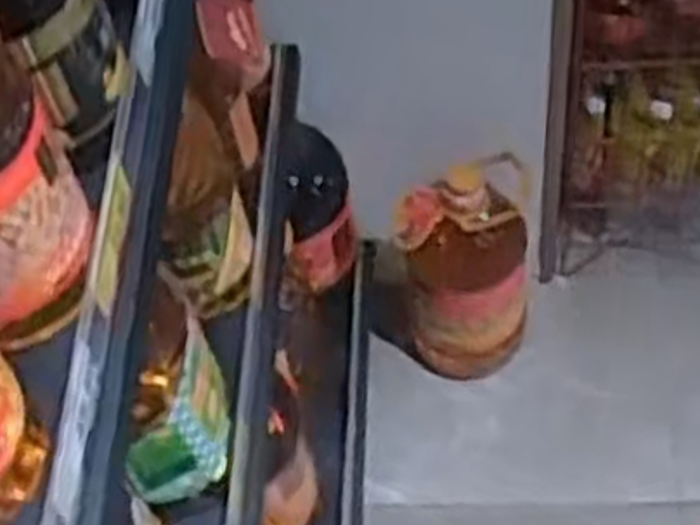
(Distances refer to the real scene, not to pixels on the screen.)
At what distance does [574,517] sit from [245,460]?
59.3cm

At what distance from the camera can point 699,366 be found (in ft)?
5.354

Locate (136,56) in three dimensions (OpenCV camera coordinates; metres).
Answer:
(-0.132, -0.128, 0.785)

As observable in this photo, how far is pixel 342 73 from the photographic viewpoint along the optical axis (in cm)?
145.2

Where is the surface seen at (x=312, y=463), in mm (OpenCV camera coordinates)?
(-39, 214, 1337)

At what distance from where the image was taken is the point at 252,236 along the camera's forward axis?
1162 millimetres

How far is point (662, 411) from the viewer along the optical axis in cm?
159.5

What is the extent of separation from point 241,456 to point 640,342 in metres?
0.749

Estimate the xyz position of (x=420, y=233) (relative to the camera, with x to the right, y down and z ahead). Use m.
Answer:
(0.081, -0.034, 1.440)

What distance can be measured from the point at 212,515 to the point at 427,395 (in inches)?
24.70

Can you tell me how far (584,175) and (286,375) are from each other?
493 millimetres

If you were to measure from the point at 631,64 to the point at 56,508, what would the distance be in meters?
0.982

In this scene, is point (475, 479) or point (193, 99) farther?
point (475, 479)

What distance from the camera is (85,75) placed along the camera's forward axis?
70.8 centimetres

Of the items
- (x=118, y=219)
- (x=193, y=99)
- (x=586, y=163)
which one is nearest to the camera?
(x=118, y=219)

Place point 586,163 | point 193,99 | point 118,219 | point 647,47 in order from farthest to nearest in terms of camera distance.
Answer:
point 586,163 → point 647,47 → point 193,99 → point 118,219

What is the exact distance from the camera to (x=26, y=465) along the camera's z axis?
0.619 meters

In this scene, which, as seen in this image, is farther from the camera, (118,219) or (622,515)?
(622,515)

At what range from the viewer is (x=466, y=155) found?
1517 mm

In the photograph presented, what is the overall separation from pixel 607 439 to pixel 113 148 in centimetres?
100.5

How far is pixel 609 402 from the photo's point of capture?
1.599m

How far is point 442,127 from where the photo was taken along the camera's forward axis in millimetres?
1491

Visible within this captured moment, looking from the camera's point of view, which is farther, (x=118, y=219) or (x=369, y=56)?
(x=369, y=56)
